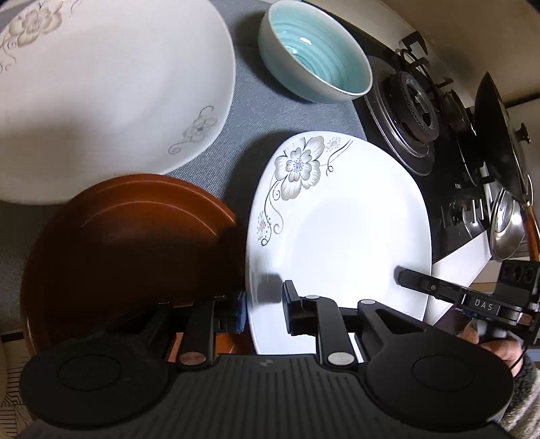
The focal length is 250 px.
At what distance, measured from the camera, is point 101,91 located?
11.5 centimetres

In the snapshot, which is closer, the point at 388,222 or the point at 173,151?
the point at 173,151

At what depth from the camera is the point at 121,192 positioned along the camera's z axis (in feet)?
0.377

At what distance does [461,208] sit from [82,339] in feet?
1.809

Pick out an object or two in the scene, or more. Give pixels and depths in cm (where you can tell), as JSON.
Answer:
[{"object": "dark pan", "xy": [496, 132]}, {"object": "teal bowl", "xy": [316, 51], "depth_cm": 20.4}, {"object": "small white plate", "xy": [341, 236], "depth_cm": 19.6}, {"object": "large white flower plate", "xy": [101, 88], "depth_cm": 11.5}, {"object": "burner", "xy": [412, 101], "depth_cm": 26.2}, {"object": "steel lid", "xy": [510, 226]}]

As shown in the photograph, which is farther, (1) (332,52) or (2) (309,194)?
(1) (332,52)

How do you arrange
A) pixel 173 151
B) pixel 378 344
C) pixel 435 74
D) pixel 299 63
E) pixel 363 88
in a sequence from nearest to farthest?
1. pixel 378 344
2. pixel 173 151
3. pixel 299 63
4. pixel 363 88
5. pixel 435 74

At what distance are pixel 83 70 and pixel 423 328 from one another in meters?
0.221

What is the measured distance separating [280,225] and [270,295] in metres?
0.045

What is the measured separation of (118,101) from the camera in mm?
121

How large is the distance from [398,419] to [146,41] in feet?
0.720

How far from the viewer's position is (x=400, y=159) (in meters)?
0.273

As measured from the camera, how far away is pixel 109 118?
11.8 centimetres

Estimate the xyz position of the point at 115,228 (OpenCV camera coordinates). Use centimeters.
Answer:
(-8.0, 0.1, 12.0)

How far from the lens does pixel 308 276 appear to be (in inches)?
6.97

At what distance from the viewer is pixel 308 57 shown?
0.680 feet

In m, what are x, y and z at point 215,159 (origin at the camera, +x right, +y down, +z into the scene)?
(-0.032, -0.043, 0.156)

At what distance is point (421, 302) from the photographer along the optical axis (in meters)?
0.216
